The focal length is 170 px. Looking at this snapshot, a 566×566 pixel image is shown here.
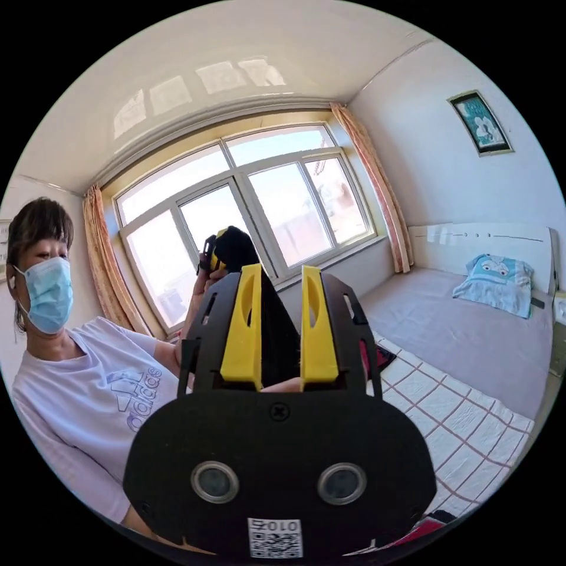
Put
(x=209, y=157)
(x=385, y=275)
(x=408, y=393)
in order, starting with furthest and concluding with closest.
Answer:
(x=385, y=275)
(x=209, y=157)
(x=408, y=393)

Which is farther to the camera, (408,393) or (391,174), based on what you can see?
(391,174)

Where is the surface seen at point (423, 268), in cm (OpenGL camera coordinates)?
(159.9, 23.9, -149.7)

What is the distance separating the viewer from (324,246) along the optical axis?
1.718 meters

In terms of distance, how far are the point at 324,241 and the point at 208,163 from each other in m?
1.475

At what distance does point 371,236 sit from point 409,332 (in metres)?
1.282

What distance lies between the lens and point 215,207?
1.384 metres

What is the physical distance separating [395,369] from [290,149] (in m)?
2.185

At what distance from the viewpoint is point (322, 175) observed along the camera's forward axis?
158.9cm

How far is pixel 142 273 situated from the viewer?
1302 mm

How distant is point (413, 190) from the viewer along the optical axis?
1257 millimetres

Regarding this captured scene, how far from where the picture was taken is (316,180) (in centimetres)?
158.2

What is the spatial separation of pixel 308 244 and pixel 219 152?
4.487 ft

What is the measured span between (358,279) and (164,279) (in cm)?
196.3

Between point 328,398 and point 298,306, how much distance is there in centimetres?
144.7

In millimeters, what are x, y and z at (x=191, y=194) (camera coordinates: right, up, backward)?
(-885, 905, -1291)

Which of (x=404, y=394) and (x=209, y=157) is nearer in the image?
(x=404, y=394)

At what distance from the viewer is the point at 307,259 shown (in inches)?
65.59

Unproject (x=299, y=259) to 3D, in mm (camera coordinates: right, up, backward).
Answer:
(160, 302, -1668)

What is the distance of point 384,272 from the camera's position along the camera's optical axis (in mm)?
1683

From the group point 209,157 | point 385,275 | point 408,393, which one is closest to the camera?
point 408,393

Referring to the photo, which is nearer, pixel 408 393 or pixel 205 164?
pixel 408 393

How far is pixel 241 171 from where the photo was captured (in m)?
1.352
